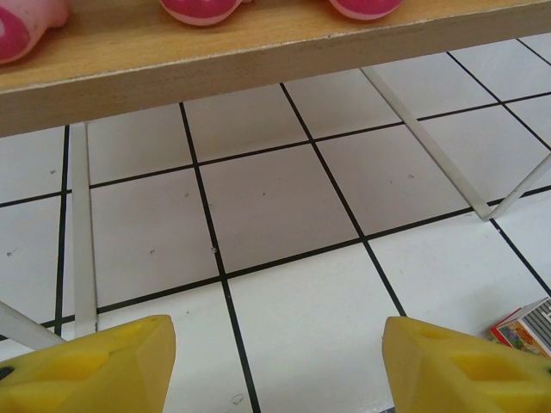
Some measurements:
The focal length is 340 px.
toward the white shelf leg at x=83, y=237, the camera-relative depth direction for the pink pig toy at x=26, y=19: farther
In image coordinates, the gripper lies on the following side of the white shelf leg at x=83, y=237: right.
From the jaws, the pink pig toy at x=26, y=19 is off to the left as seen in the photo.
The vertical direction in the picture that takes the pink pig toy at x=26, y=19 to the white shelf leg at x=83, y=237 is down.
